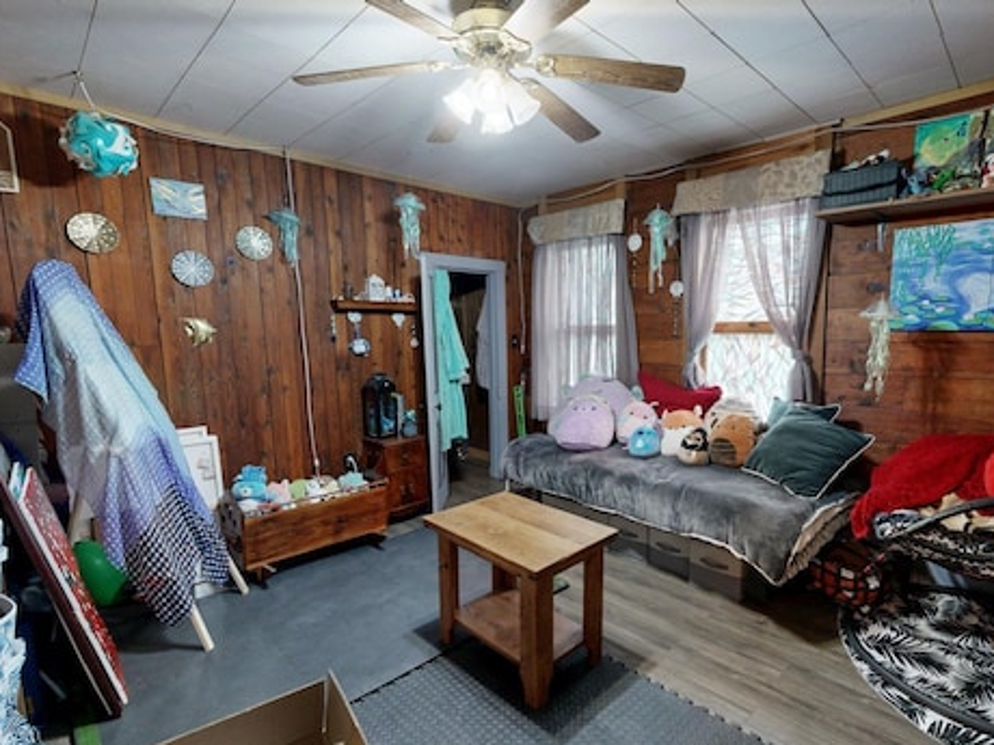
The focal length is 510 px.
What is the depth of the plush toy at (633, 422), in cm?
347.5
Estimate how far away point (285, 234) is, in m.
3.139
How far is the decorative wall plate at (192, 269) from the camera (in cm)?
285.7
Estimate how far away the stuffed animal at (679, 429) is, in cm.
324.2
